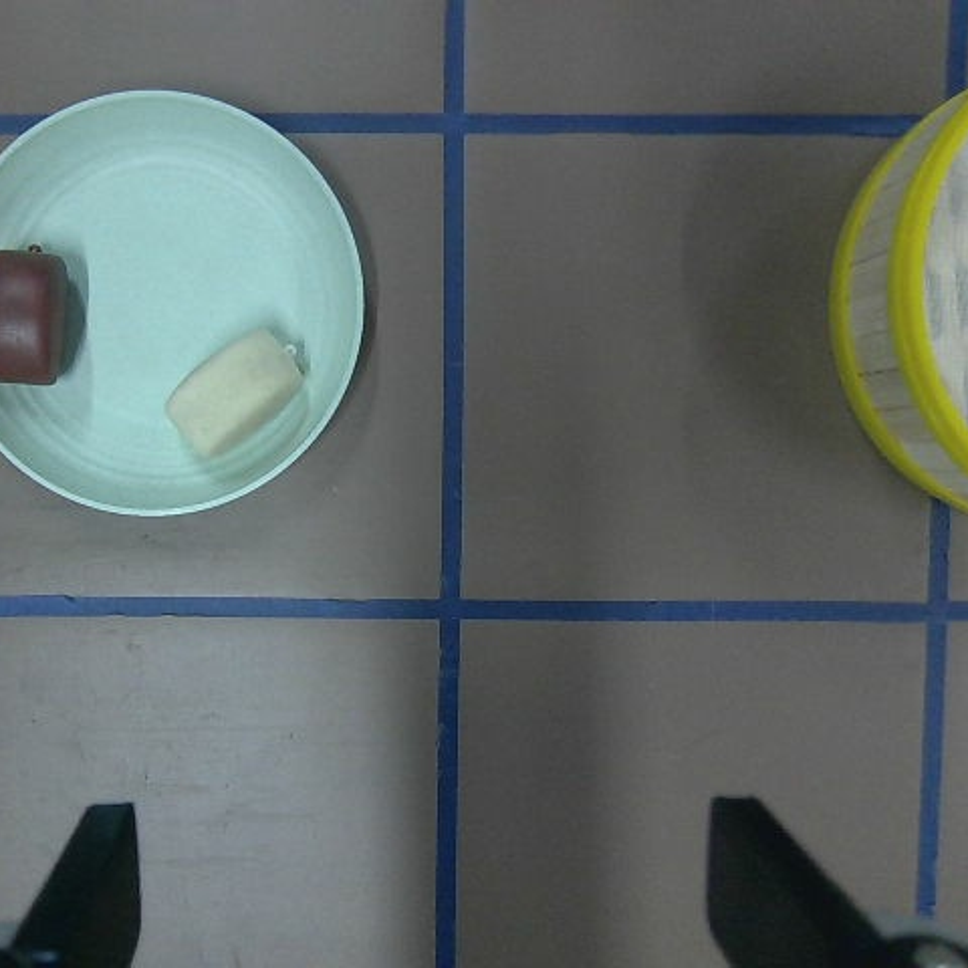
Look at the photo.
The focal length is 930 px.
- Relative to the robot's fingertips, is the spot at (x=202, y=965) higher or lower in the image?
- lower
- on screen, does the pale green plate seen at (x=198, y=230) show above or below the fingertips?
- above
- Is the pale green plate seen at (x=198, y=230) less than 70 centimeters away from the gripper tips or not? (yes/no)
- yes
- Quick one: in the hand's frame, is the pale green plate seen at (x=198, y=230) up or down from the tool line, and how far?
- 15.1 centimeters up
